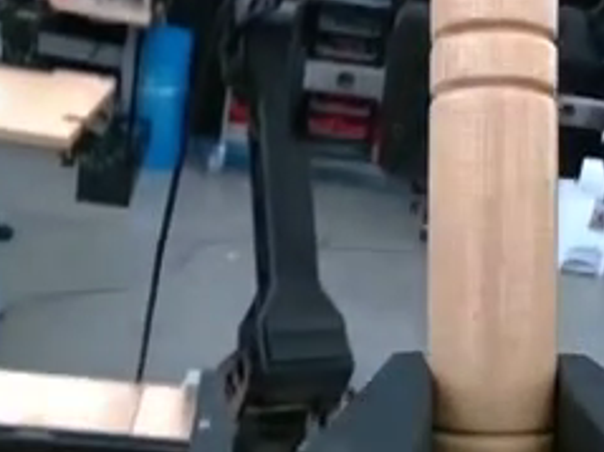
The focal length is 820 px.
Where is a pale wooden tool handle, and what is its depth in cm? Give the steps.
Pixel: (494, 64)
Edges: (430, 256), (553, 258)
Size in the image = √((553 − 430)² + (258 − 256)²) = 123 px
True size ≈ 1.5 cm
Depth = focal length × true size ÷ size in the image = 820 × 1.5 ÷ 123 = 10.0 cm
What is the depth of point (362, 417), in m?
0.09
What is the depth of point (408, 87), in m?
0.29
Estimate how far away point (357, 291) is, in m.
3.39
